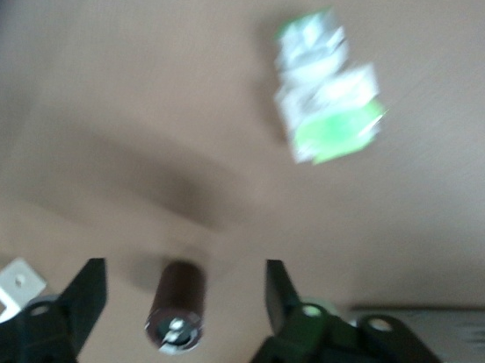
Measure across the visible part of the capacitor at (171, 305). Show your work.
True size ~ 2.8 cm
Edges: (154, 300), (202, 316)
Size in the image = sqrt((202 - 154)**2 + (316 - 300)**2) = 51 px
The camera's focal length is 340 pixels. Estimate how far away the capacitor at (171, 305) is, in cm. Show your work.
Distance = focal length * true size / size in the image = 340 * 2.8 / 51 = 18.7 cm
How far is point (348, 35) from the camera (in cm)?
16.5
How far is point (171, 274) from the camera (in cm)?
20.2
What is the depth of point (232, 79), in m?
0.174
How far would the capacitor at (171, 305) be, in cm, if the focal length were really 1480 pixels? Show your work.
Distance = focal length * true size / size in the image = 1480 * 2.8 / 51 = 81.3 cm
